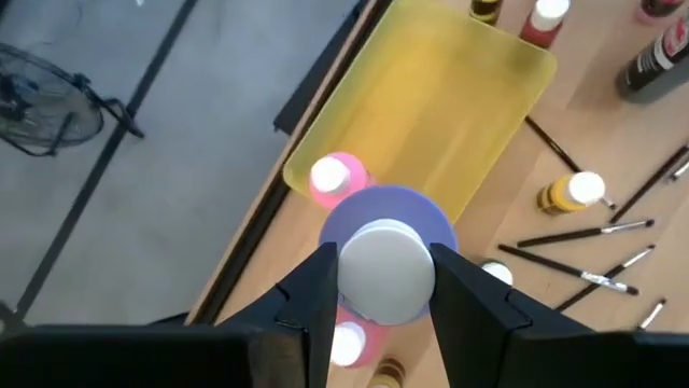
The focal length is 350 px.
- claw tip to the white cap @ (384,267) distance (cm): 1.4
